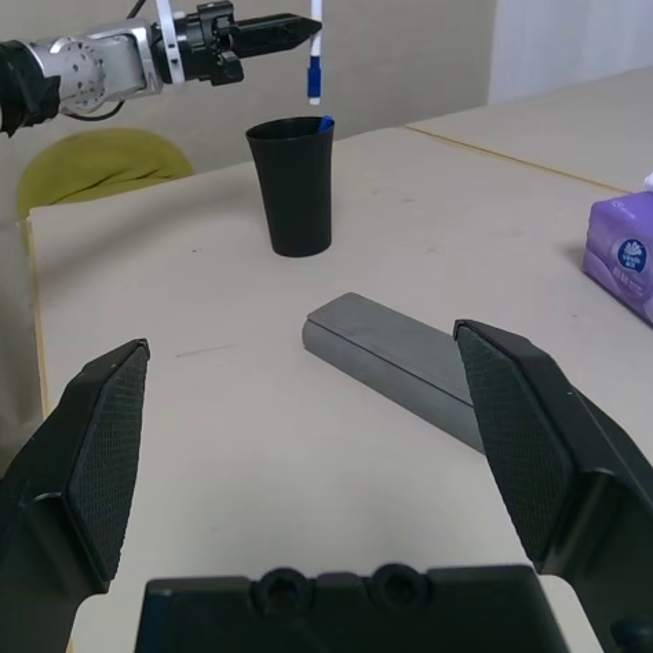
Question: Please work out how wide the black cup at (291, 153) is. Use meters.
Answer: Approx. 0.065 m.

